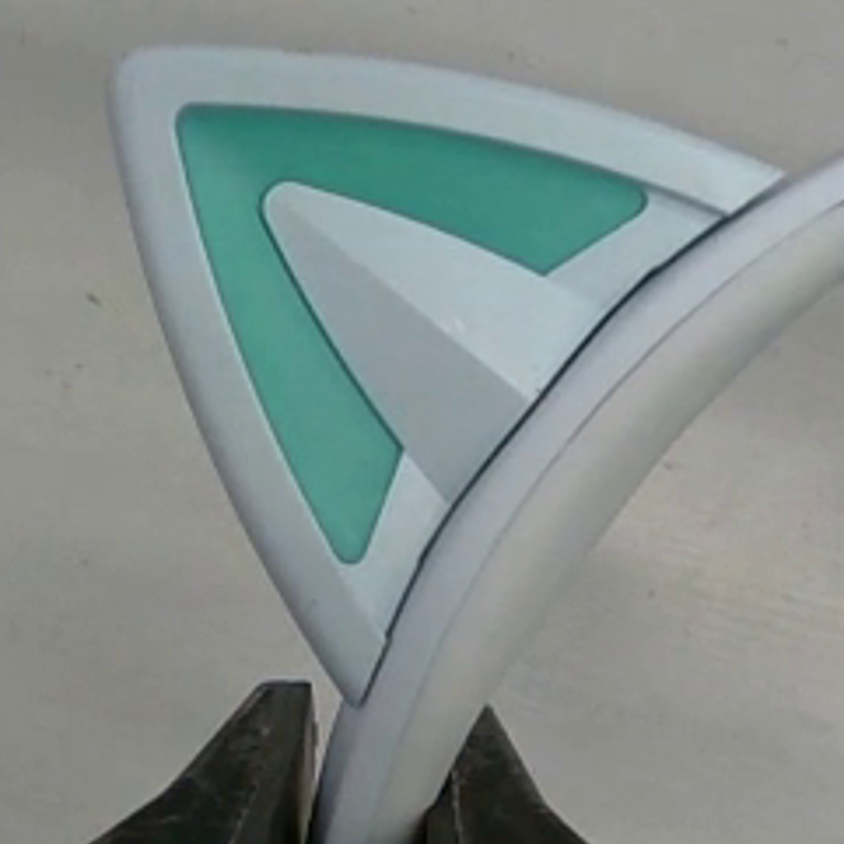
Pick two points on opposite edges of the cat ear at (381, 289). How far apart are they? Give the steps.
Physical size ~ 4.0 cm
Edge pixels: (120, 80), (527, 406)
Size in the image = sqrt((527 - 120)**2 + (406 - 80)**2) = 521 px
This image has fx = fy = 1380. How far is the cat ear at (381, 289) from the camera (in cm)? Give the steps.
Depth = focal length * physical size / size in the image = 1380 * 4.0 / 521 = 10.6 cm
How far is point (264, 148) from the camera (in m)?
0.108
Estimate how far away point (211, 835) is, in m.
0.101
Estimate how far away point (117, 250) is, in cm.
35.3
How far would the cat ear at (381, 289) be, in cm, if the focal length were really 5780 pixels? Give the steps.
Depth = focal length * physical size / size in the image = 5780 * 4.0 / 521 = 44.4 cm
